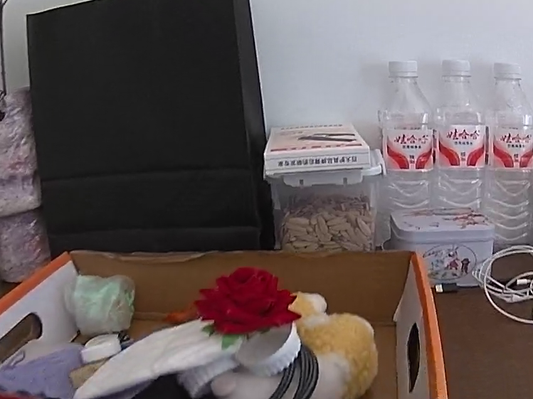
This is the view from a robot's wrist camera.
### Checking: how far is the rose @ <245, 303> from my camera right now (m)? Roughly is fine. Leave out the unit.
0.31

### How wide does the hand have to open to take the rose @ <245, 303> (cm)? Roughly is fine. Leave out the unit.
6

